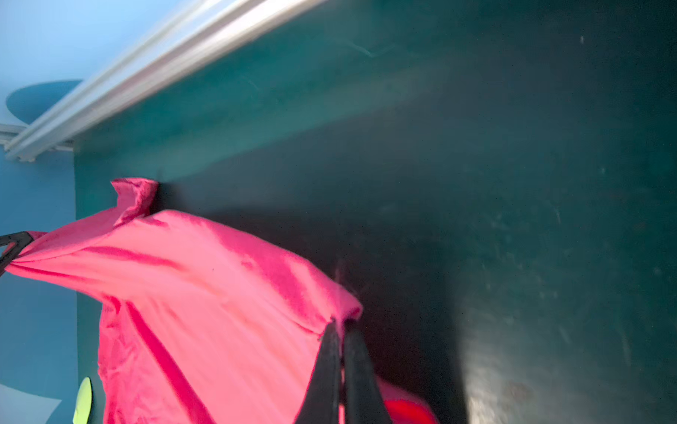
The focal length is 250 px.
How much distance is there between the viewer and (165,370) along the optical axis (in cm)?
35.7

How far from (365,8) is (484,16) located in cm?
9.0

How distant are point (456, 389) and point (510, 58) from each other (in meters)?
0.208

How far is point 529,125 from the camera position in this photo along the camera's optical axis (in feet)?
0.495

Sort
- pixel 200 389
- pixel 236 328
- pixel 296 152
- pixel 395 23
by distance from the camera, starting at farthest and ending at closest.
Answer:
pixel 200 389 → pixel 236 328 → pixel 296 152 → pixel 395 23

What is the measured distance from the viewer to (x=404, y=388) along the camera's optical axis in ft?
0.657

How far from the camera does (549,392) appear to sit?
0.512 ft

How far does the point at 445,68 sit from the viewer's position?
0.562 feet

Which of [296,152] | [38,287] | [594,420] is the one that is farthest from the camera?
[38,287]

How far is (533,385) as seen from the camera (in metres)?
0.160

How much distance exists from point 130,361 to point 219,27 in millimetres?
503

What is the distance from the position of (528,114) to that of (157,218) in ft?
1.203

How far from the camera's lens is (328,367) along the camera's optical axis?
7.3cm

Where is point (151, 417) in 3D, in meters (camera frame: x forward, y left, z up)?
(0.389, 0.284, -0.289)

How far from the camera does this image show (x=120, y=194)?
386 mm

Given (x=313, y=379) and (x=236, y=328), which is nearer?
(x=313, y=379)

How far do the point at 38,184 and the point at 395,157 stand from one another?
78.0cm

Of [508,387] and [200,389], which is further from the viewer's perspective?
[200,389]

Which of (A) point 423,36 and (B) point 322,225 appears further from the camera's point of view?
(B) point 322,225

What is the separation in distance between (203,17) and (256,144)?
4.30 inches

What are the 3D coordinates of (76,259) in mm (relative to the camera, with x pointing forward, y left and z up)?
(349, 369, -62)

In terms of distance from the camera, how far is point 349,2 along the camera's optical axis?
0.669 ft

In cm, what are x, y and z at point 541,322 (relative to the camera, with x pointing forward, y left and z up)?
(15.6, -12.2, -6.2)
